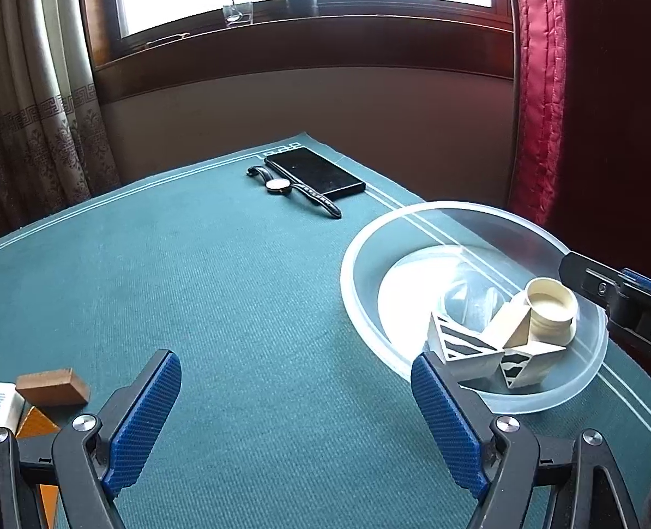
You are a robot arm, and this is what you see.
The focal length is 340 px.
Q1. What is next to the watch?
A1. a black phone

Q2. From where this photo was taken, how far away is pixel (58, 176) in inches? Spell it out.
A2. twenty-seven inches

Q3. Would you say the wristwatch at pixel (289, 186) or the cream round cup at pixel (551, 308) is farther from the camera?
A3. the wristwatch

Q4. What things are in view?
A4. A phone, a watch, a clear round bowl with cream and white items in it, some blocks, a teal-covered table, a curtain, a window and gripper jaws with blue pads.

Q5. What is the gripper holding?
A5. The gripper at the bottom of the photo isn't holding anything; its blue-padded jaws are open.

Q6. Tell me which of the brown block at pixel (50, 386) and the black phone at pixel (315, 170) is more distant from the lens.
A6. the black phone

